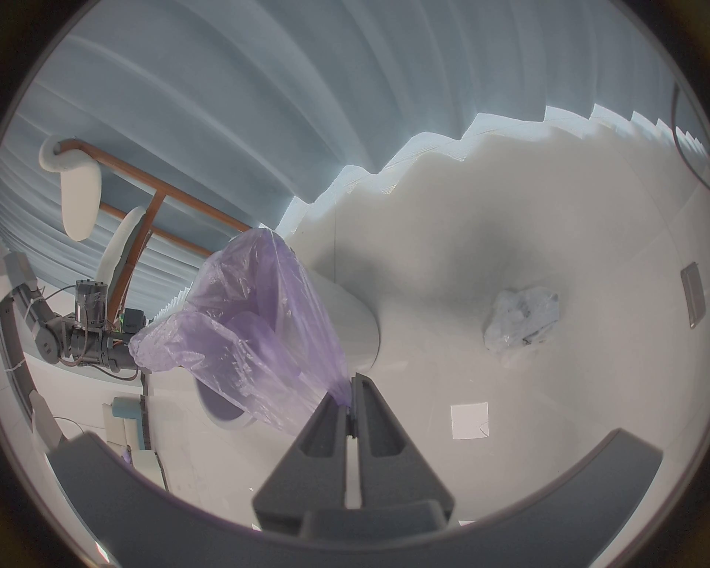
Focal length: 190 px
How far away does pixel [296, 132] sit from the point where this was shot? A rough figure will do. ~38 cm.
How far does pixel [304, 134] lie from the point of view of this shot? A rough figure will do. ~40 cm.
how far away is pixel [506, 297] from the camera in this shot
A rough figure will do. ~24 cm.
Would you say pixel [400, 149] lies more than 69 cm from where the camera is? No.
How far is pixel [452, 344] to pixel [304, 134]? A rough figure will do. ~56 cm.
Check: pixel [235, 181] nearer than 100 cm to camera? Yes.
